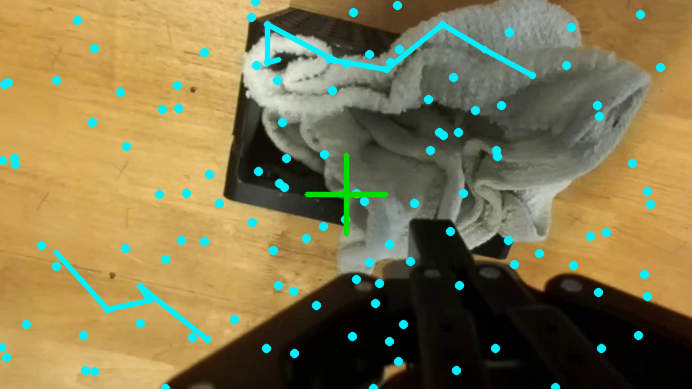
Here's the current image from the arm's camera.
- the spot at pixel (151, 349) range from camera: 42.3 centimeters.
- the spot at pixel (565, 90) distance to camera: 16.9 centimeters.
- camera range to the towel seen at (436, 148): 20.3 centimeters.
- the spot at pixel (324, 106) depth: 19.3 centimeters.
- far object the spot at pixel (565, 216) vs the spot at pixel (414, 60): The spot at pixel (565, 216).
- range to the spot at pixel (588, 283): 12.2 centimeters.
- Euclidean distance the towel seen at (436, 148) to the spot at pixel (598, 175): 20.8 centimeters.
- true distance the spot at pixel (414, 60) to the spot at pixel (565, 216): 24.3 centimeters.
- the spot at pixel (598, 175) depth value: 35.3 centimeters.
